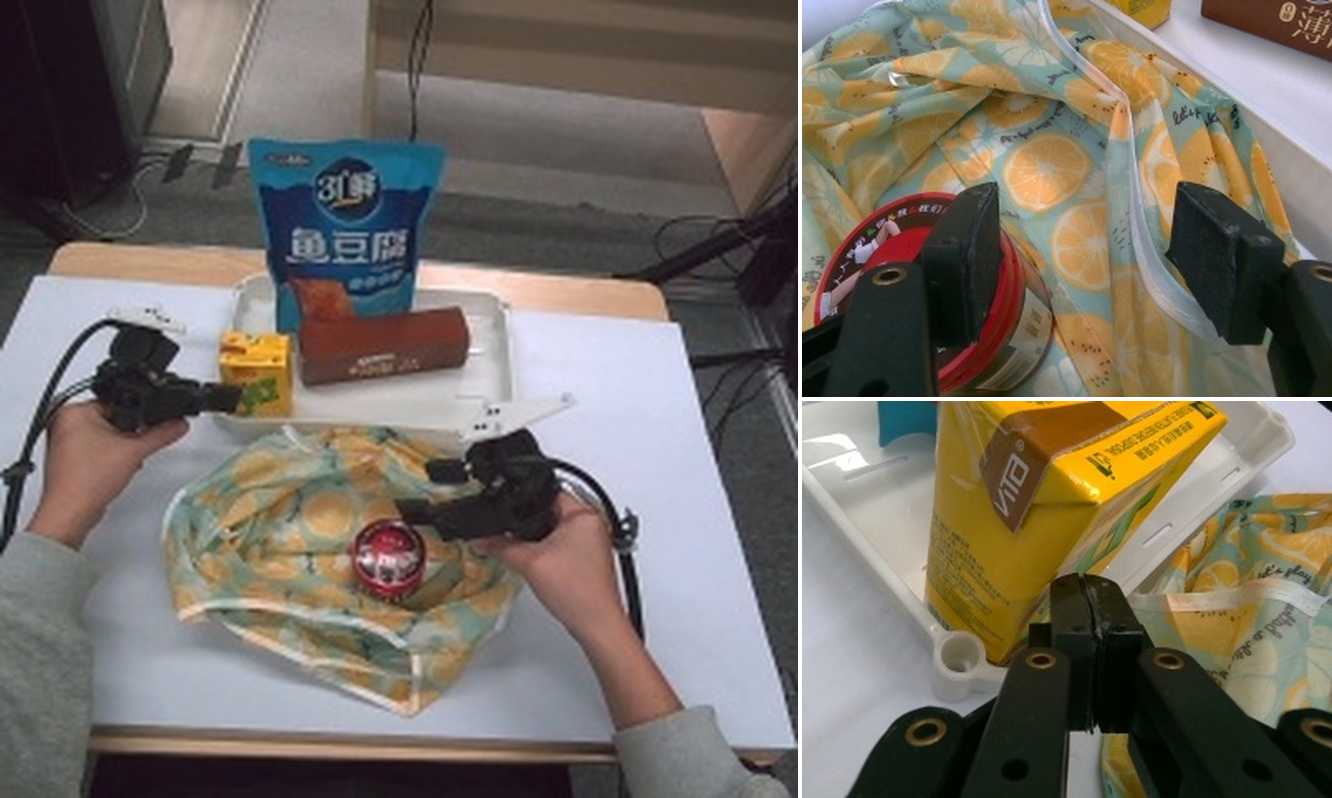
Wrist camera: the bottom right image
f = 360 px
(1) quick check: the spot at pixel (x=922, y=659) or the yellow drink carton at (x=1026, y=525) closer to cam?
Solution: yellow drink carton at (x=1026, y=525)
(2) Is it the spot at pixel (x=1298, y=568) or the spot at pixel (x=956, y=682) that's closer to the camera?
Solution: spot at pixel (x=956, y=682)
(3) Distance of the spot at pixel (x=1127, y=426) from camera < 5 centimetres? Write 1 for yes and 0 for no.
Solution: 0
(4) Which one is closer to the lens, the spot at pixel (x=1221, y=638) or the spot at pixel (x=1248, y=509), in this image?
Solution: spot at pixel (x=1221, y=638)
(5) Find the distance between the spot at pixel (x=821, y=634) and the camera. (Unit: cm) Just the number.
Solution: 13.6
